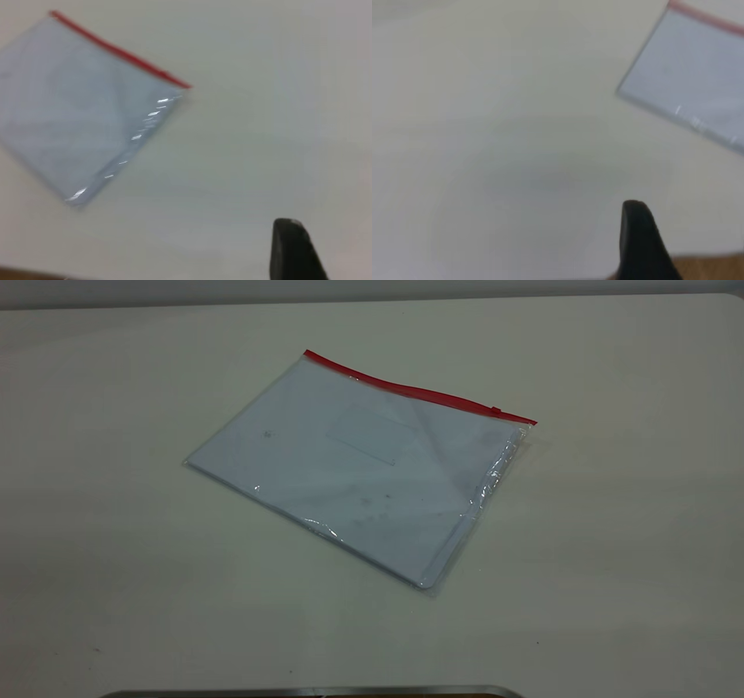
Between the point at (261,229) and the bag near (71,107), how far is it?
0.324 metres.
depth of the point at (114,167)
0.542 metres.
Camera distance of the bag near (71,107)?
0.596 metres.
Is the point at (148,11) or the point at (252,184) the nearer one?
The point at (252,184).
